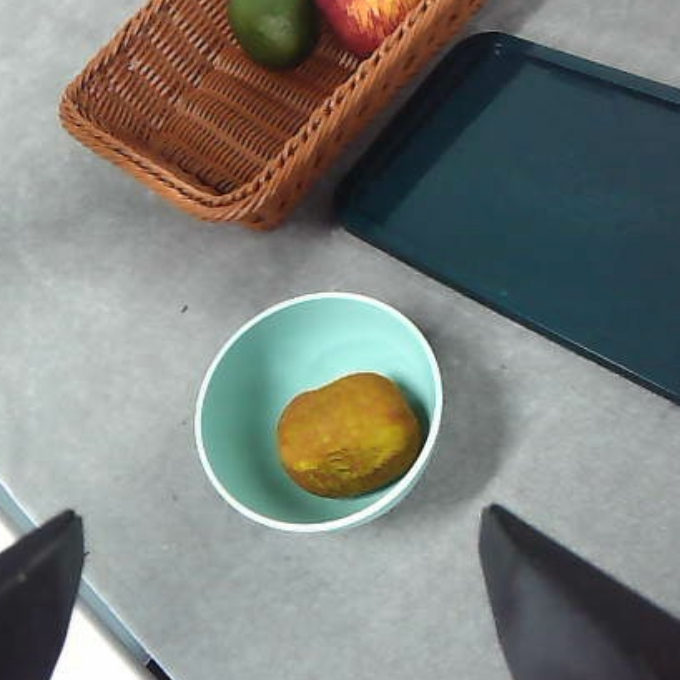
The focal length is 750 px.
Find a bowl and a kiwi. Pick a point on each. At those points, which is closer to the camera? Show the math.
Bowl: pixel (236, 406), depth ~ 38.9 cm
Kiwi: pixel (349, 434), depth ~ 34.9 cm
Depths: 34.9 < 38.9
Closer: kiwi
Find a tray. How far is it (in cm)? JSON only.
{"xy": [584, 205], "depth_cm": 40.7}
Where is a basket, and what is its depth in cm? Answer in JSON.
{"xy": [220, 122], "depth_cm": 51.9}
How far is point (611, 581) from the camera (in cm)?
9.5
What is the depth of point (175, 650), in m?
0.377
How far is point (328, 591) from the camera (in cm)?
36.6
